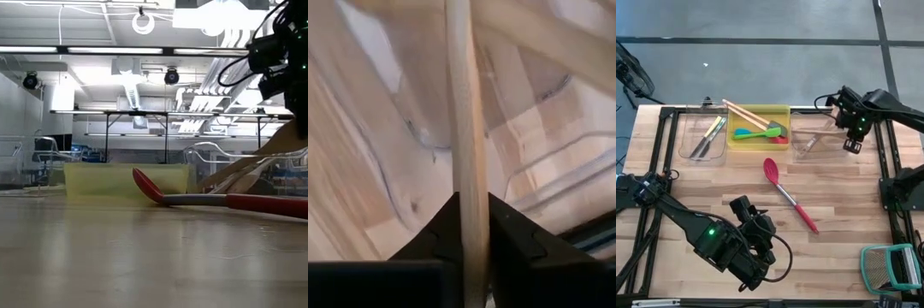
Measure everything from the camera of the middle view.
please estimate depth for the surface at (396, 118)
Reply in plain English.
21.9 centimetres from the camera.

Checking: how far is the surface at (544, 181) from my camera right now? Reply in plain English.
It's about 25.5 centimetres away.

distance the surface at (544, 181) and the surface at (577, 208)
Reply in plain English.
I'd say 4.7 centimetres.

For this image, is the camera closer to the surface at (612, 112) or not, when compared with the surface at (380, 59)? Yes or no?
No.

